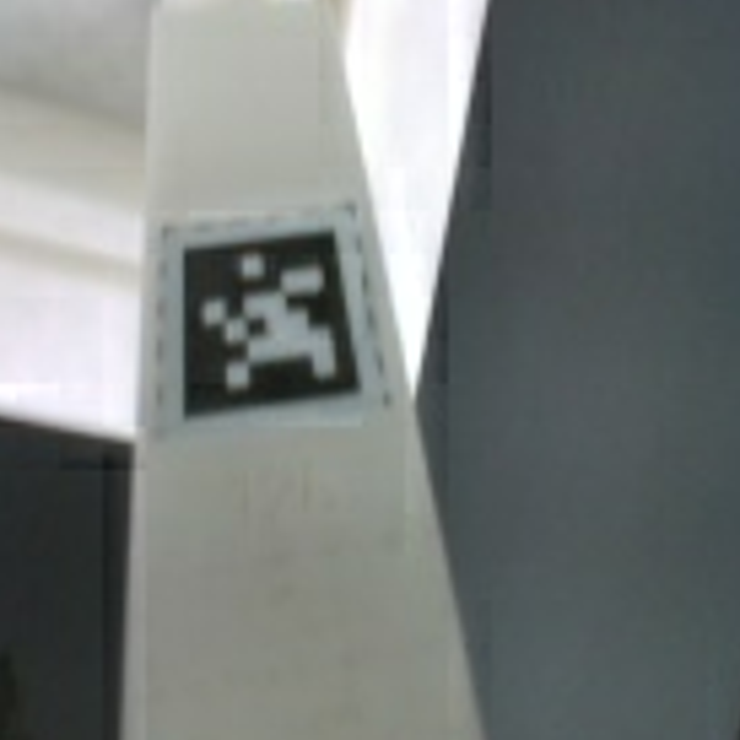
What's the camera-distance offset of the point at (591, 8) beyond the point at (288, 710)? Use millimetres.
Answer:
Just about 127 millimetres.
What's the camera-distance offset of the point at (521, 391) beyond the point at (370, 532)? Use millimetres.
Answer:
Just about 143 millimetres.
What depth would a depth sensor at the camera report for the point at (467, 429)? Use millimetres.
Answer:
It's 228 millimetres away.
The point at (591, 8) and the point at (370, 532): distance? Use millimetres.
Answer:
That's roughly 139 millimetres.
